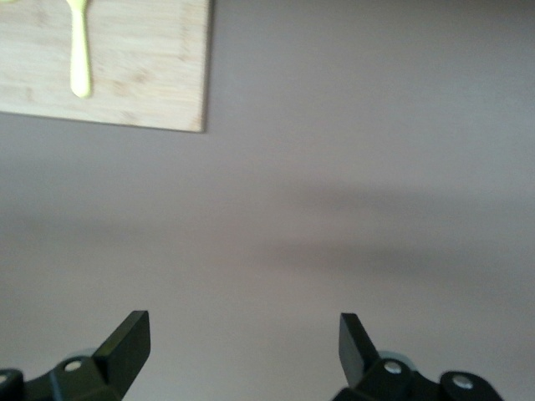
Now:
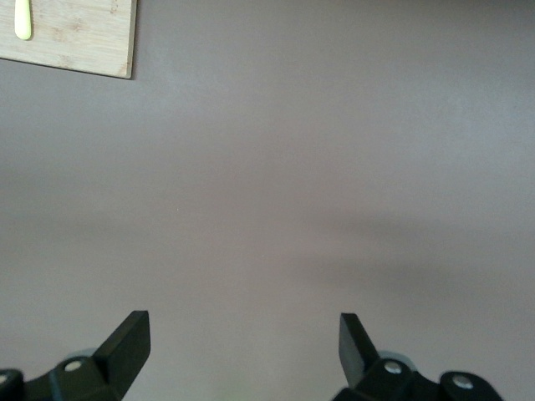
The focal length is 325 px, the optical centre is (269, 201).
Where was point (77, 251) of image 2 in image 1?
hidden
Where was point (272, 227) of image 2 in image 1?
[369, 291]
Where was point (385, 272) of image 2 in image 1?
[504, 337]
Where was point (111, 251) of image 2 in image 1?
[183, 324]
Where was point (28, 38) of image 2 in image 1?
[86, 95]
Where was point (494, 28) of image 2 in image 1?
out of view
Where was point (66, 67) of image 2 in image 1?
[130, 124]
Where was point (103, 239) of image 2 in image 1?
[174, 311]
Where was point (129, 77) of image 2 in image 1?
[201, 131]
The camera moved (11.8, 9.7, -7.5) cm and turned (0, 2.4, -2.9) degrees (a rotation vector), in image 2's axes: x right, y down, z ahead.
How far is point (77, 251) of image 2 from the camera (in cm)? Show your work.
Same point in image 1: hidden, so can't triangulate
Estimated depth: about 58.4 cm
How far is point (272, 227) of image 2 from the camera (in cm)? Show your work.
Same point in image 1: (369, 291)
Lens distortion: small
With the camera's turn undone = (369, 291) rotated by (0, -2.4, 2.9) degrees = (350, 295)
Disparity in x = 350 - 272 = 78 px
Pixels from centre = 350 - 269 = 81 px
Depth = (focal length * move right - pixels from centre * move ahead) / disparity = (325 * 11.8 - 81 * (-7.5)) / 78 = (3835 - (-607.5)) / 78 = 4442.5 / 78 = 57.0 cm
